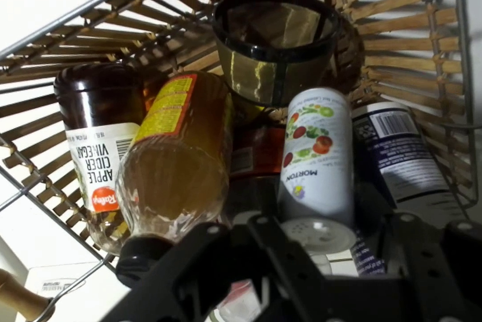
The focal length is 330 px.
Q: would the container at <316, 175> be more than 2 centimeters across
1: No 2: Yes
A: 2
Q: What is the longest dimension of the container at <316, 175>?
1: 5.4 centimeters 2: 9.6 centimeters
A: 2
